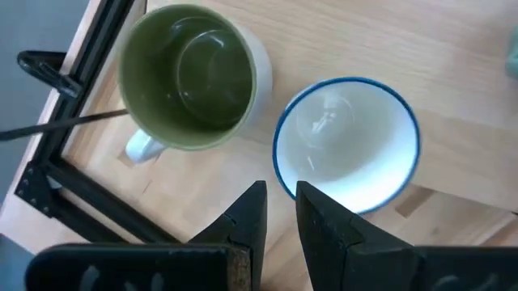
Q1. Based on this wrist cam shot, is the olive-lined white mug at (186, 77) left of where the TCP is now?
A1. Yes.

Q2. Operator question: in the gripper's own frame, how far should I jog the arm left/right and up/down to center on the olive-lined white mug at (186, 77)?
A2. 8.3 cm left, 3.3 cm up.

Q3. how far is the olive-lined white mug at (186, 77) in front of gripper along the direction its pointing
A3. 16.6 cm.

